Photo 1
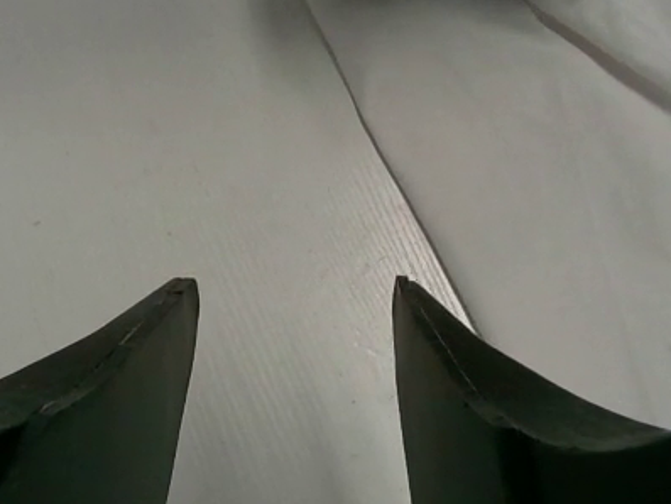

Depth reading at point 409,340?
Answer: Around 12.3cm.
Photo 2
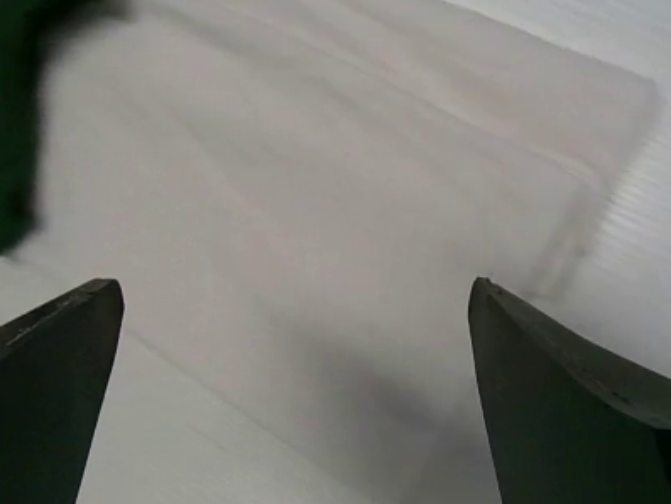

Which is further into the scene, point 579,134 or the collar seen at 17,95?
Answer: The collar seen at 17,95 is more distant.
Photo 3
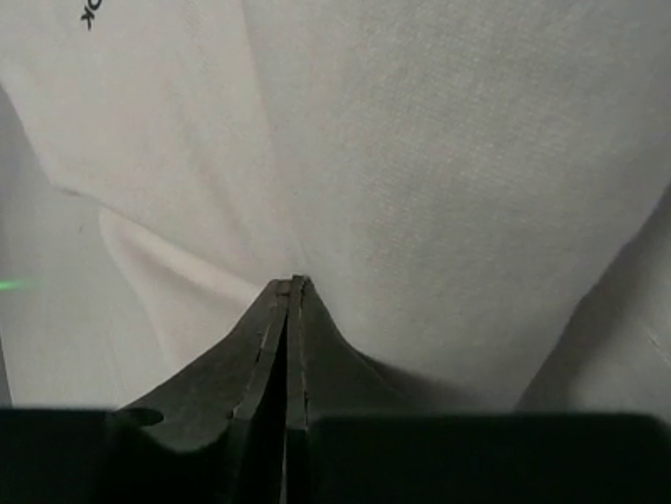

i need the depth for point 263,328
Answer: Estimated at 11.2cm.
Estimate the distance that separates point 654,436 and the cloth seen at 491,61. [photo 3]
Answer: Around 7.1cm, point to point.
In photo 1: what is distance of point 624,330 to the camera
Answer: That's 30.3cm.
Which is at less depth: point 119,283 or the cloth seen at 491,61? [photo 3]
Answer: The cloth seen at 491,61 sits closer.
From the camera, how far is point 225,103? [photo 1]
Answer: I'd estimate 34.9cm.
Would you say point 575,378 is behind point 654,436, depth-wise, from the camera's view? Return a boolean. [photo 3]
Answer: true
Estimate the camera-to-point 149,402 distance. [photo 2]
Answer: Around 30.9cm.
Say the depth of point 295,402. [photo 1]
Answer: Point 295,402 sits about 30.7cm away.
